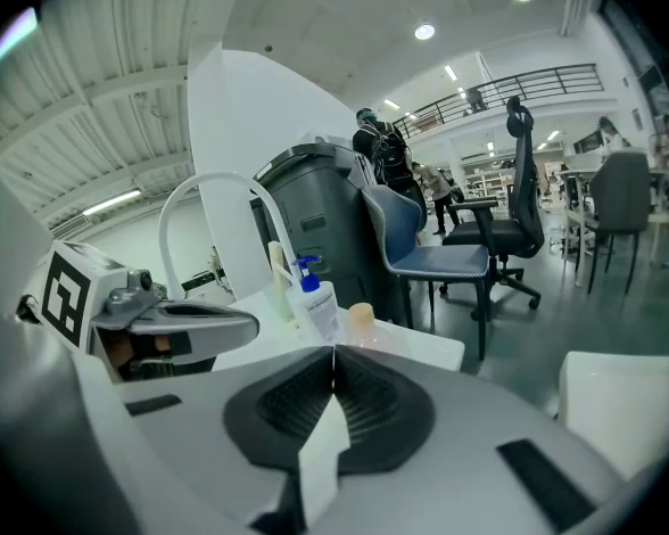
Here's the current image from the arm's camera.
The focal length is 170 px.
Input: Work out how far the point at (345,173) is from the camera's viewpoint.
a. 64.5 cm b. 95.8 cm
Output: a
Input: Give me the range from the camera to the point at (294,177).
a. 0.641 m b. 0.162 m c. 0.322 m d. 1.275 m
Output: a
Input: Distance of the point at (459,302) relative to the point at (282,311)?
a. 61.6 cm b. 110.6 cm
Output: b
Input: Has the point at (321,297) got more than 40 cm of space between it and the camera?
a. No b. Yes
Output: a
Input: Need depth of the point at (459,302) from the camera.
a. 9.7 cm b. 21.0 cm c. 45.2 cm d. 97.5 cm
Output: d
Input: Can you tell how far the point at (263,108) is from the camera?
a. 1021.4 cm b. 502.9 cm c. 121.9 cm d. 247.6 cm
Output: c
